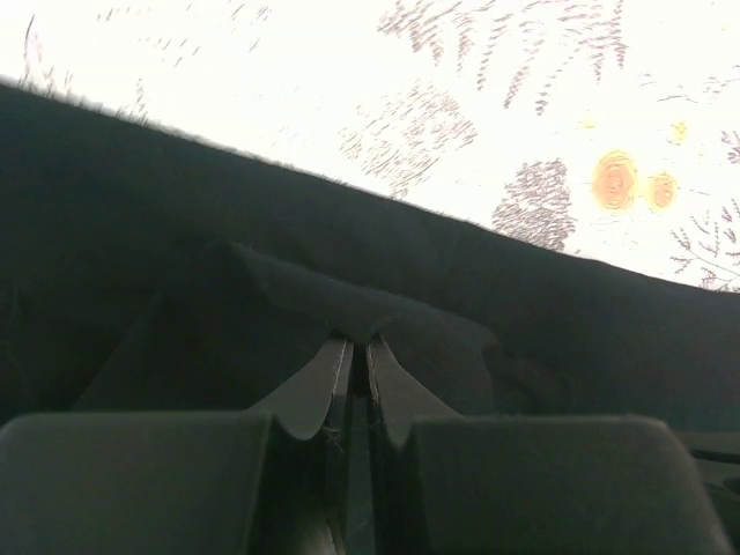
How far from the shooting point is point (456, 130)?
230 millimetres

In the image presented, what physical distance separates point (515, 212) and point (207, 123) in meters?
0.16

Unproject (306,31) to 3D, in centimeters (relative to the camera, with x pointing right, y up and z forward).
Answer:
(-2.4, 11.0, 19.8)

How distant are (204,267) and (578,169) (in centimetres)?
21.2

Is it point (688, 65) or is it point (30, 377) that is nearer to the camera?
point (30, 377)

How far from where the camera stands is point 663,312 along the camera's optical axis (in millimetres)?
297

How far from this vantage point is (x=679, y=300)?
0.988ft

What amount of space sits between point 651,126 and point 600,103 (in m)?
0.04

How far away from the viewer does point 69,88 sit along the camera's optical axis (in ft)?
0.56

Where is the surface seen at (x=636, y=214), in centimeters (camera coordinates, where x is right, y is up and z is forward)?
(17.3, 4.2, 28.1)

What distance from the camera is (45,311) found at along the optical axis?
6.75 inches

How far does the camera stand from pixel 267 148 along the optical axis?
0.20 meters

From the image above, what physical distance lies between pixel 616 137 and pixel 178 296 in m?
0.26

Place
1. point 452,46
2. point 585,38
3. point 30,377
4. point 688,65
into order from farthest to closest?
point 688,65 > point 585,38 > point 452,46 > point 30,377

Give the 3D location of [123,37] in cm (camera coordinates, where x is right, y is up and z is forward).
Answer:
(-9.3, 9.6, 17.6)

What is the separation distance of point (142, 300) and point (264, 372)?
0.193 ft

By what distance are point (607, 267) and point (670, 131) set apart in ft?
0.31

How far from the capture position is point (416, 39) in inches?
8.47

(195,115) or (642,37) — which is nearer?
(195,115)

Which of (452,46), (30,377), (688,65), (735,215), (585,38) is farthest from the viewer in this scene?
(735,215)

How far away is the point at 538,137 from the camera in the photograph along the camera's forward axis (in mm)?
247

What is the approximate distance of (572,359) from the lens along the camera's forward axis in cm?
27.6
